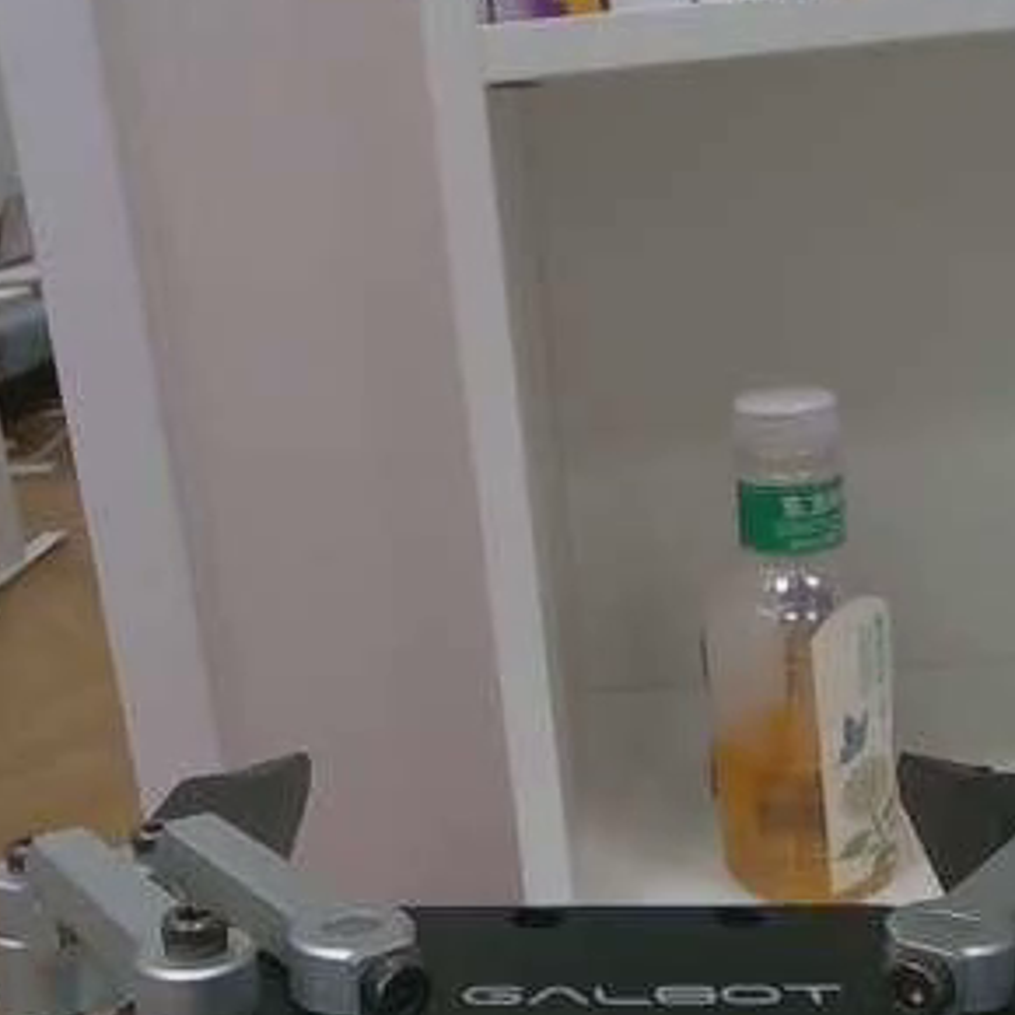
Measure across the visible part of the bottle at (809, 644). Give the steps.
Physical span ≈ 7.0 cm
Edges: (703, 651), (885, 639)
Span in pixels = sqrt((885 - 703)^2 + (651 - 639)^2) = 182 px
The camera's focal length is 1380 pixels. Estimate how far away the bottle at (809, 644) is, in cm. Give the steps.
Distance = focal length * physical span / span in pixels = 1380 * 7.0 / 182 = 53.1 cm
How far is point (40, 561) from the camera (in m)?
3.656
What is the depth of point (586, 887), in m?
0.578
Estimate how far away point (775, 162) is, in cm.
68.6
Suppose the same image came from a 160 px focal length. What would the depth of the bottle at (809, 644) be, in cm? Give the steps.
Distance = focal length * physical span / span in pixels = 160 * 7.0 / 182 = 6.2 cm
